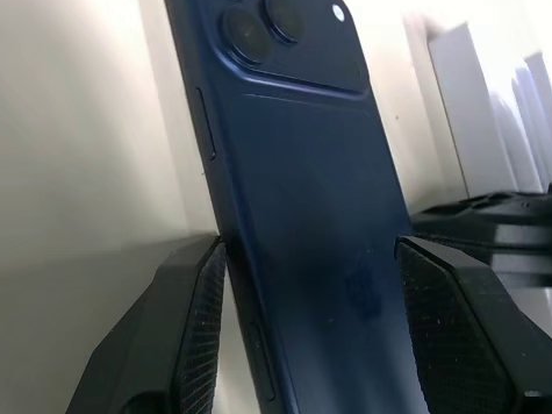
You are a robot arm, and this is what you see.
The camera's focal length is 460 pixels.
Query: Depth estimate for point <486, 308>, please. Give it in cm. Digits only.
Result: 7.0
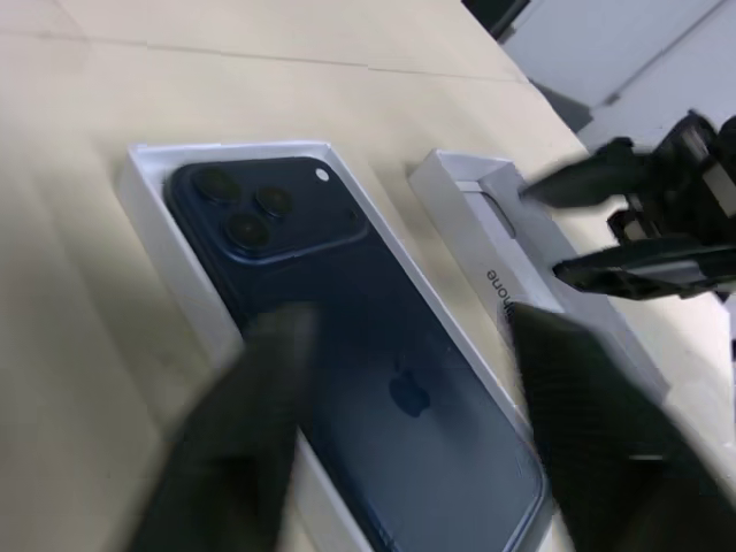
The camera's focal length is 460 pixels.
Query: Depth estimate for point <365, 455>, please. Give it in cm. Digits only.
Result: 12.8
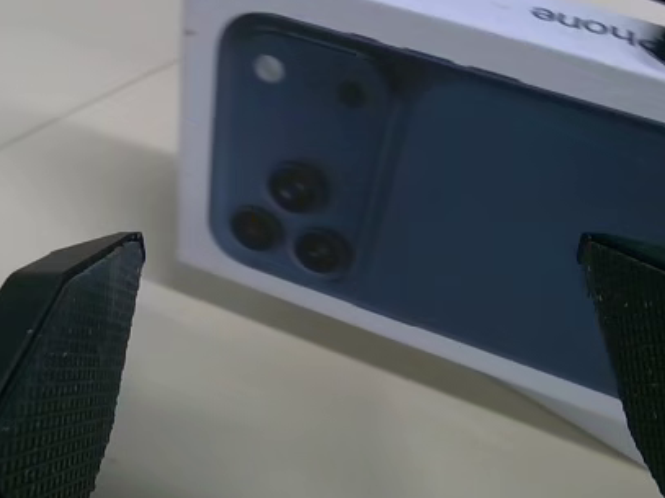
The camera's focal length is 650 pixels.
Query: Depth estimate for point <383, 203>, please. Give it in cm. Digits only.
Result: 16.2
